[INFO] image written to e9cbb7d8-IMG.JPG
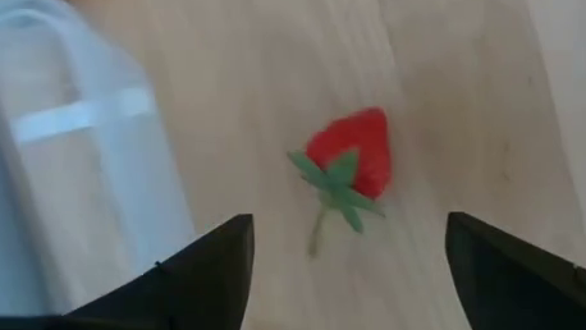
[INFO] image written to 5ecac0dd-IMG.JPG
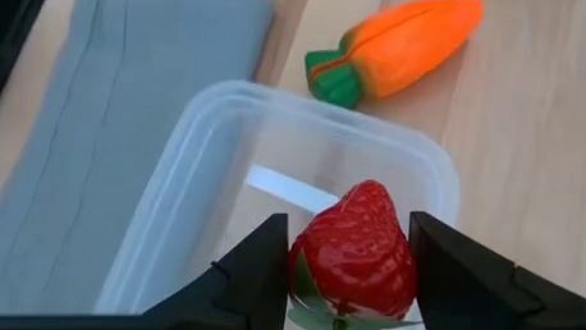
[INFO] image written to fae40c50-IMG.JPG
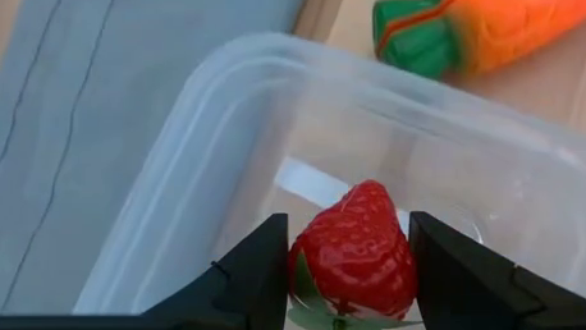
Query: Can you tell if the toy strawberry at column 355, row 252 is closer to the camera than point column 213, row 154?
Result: Yes.
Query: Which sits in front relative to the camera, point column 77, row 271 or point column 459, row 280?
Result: Point column 459, row 280.
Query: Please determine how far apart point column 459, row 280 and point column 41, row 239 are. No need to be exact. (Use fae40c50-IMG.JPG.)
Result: 0.15 meters.
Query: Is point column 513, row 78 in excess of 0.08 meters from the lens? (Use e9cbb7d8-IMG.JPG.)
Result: Yes.
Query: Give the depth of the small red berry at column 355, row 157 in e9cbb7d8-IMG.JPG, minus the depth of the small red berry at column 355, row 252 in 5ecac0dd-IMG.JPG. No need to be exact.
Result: 0.06 meters.
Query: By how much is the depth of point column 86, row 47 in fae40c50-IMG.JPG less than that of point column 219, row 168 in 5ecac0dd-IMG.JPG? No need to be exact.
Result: 0.04 meters.
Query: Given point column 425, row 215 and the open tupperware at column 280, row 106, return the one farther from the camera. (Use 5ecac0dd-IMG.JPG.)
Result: The open tupperware at column 280, row 106.
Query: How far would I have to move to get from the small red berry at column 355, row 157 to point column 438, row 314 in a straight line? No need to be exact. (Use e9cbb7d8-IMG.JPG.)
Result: 0.07 meters.
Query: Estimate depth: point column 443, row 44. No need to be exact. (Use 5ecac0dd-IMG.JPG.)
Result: 0.18 meters.
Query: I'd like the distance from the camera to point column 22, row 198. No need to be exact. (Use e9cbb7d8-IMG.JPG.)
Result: 0.20 meters.
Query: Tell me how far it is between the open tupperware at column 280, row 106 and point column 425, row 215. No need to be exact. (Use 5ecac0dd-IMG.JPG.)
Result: 0.09 meters.
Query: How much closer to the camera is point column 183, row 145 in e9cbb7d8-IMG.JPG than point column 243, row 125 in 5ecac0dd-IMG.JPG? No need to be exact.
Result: 0.04 meters.
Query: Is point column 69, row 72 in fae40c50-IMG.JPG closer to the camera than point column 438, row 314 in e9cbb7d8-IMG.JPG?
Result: No.
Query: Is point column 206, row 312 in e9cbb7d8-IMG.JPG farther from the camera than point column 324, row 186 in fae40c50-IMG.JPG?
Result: No.
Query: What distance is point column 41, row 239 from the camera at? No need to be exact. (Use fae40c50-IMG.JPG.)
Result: 0.16 meters.
